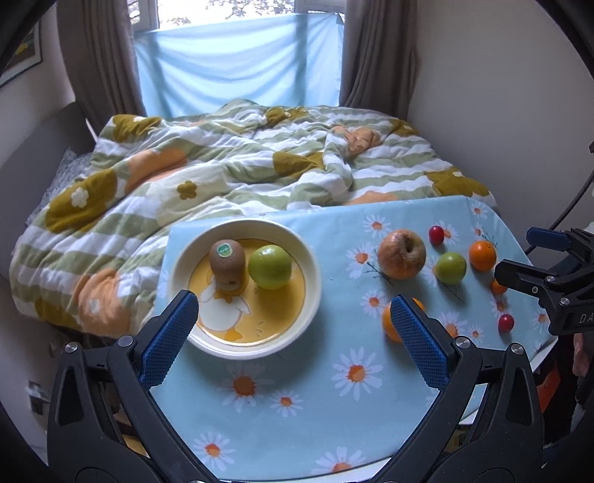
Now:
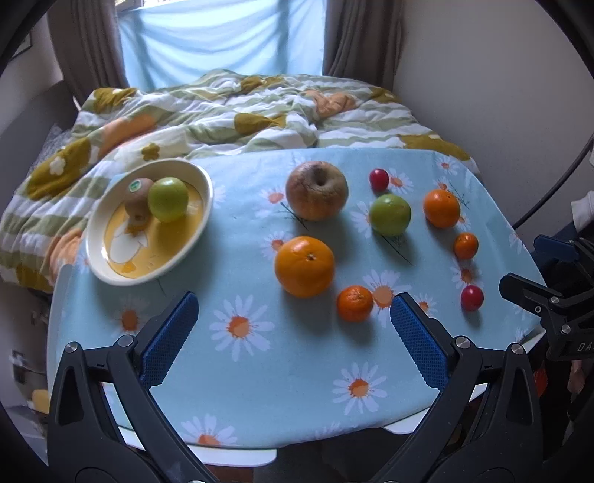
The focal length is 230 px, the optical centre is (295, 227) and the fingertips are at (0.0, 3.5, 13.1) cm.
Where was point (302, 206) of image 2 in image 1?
[397, 270]
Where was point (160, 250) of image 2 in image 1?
[267, 316]
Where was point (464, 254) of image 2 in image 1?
[498, 290]
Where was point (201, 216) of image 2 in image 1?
[307, 283]
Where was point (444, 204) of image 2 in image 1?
[487, 254]
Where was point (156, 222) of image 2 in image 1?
[252, 286]
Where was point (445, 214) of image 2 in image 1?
[487, 262]
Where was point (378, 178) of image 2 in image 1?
[436, 234]
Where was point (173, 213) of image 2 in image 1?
[283, 283]
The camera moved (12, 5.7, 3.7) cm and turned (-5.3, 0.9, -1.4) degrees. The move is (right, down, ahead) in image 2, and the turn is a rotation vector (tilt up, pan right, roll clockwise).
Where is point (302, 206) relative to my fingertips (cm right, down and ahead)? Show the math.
Match in image 1: (397, 270)
Lens distortion: too large to triangulate
Depth ≈ 24.5 cm
Right of the camera = (x − centre x) × depth ÷ focal length = (302 − 295) × 24.5 ÷ 230 = 0.7 cm
Down from the camera = (y − centre y) × depth ÷ focal length = (206 − 227) × 24.5 ÷ 230 = -2.2 cm
From the fingertips = (right, down, depth) − fingertips = (0.7, -2.2, 24.5) − (0.0, 3.5, 13.1) = (0.7, -5.7, 11.4) cm
Would the fingertips close on that exact spot? no
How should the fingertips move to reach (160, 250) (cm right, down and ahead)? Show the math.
Match in image 1: (267, 316)
Lens distortion: too large to triangulate
Depth ≈ 24.1 cm
Right of the camera ≈ -16.3 cm
Down from the camera ≈ 2.8 cm
From the fingertips = (right, down, depth) − fingertips = (-16.3, 2.8, 24.1) − (0.0, 3.5, 13.1) = (-16.3, -0.7, 11.0) cm
Would the fingertips close on that exact spot? no
